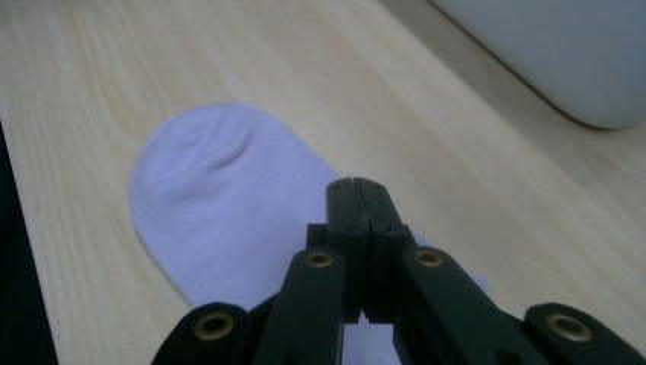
Looking through the camera, the white sock at (221, 206) is about 15.3 centimetres away.
Of the two, the counter at (115, 63) and pixel (87, 198), the farther is the counter at (115, 63).
The additional distance from the camera to pixel (588, 269), beyond pixel (66, 318), is 2.1 centimetres.
The estimated depth of pixel (381, 119) from the camera is 18.1 centimetres.
The distance between the camera and pixel (70, 347) comes out to 12.2 centimetres.
The segment joining pixel (381, 119) and the white sock at (221, 206) has a length of 9.5 centimetres.
In this photo, of pixel (389, 140) and pixel (107, 239), the one closer to the camera is pixel (107, 239).
